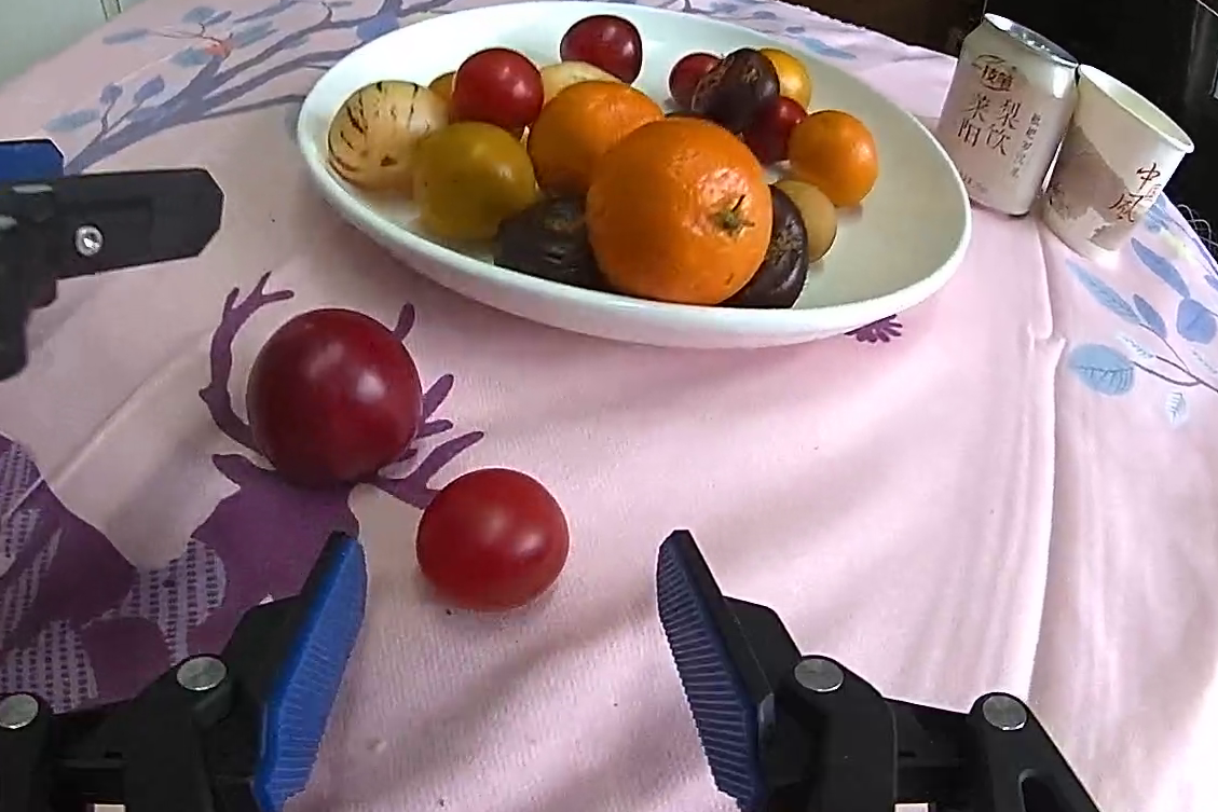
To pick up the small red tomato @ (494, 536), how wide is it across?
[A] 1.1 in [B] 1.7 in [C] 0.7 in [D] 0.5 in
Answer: A
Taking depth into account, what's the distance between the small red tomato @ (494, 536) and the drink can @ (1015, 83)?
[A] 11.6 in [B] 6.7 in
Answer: A
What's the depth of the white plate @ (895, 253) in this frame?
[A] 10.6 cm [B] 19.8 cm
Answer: B
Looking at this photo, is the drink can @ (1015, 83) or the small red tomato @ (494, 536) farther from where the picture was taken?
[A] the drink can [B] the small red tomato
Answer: A
